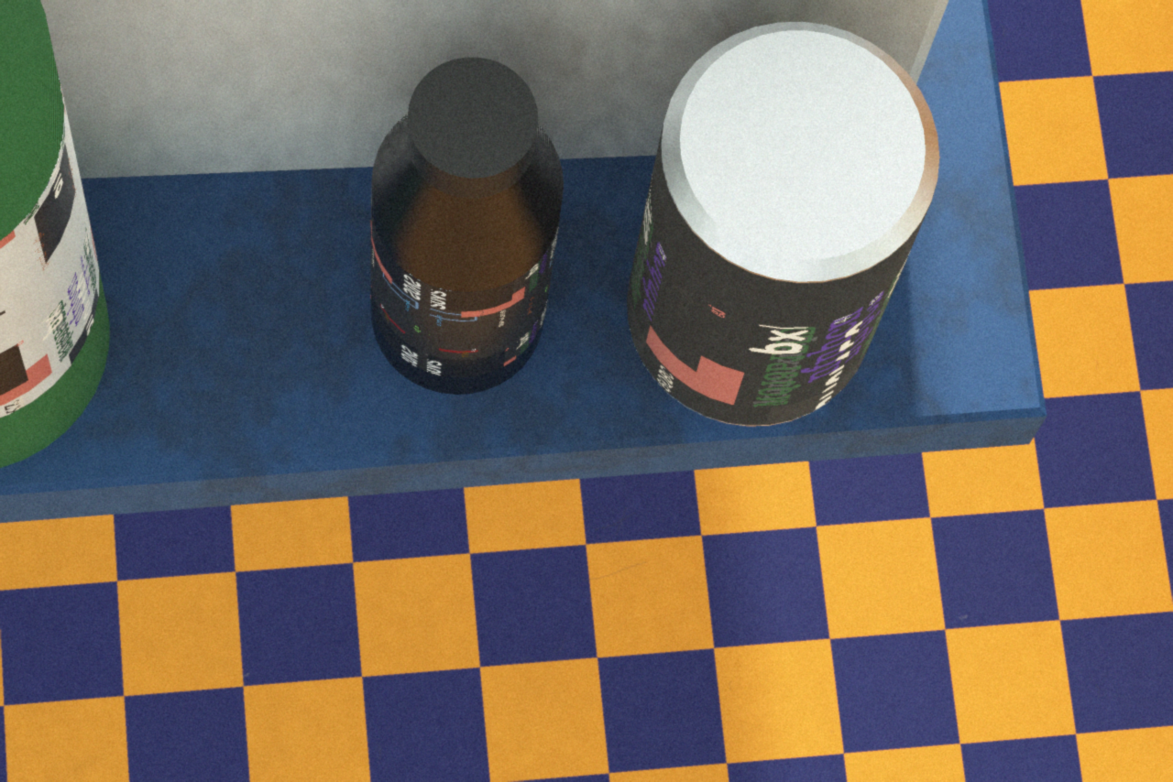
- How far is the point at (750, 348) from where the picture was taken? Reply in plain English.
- The image puts the point at (750, 348) at a depth of 86.8 centimetres.
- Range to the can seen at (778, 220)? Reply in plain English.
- From the viewpoint of this photo, the can seen at (778, 220) is 81.9 centimetres away.
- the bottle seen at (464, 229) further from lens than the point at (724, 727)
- no
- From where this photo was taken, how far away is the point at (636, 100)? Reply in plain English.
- The distance between the lens and the point at (636, 100) is 91.6 centimetres.
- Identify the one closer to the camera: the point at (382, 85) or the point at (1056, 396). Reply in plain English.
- In the depth comparison of the point at (382, 85) and the point at (1056, 396), the closer one is the point at (382, 85).
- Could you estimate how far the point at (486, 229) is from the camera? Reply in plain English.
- From the viewpoint of this photo, the point at (486, 229) is 82.7 centimetres away.
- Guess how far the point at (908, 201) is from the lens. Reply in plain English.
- The estimated depth of the point at (908, 201) from the camera is 82.3 centimetres.
